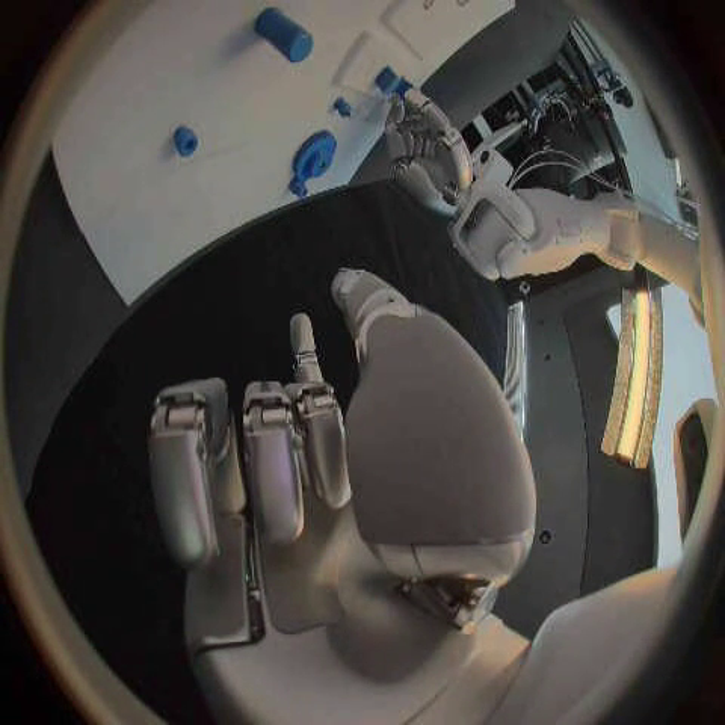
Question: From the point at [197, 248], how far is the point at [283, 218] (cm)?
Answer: 13.0 cm.

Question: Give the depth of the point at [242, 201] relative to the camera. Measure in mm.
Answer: 177 mm.

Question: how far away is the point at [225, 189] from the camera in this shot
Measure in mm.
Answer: 143 mm.

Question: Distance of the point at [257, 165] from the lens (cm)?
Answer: 15.0 cm.

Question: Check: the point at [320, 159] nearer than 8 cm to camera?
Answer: No.

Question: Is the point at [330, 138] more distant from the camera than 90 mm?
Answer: Yes.

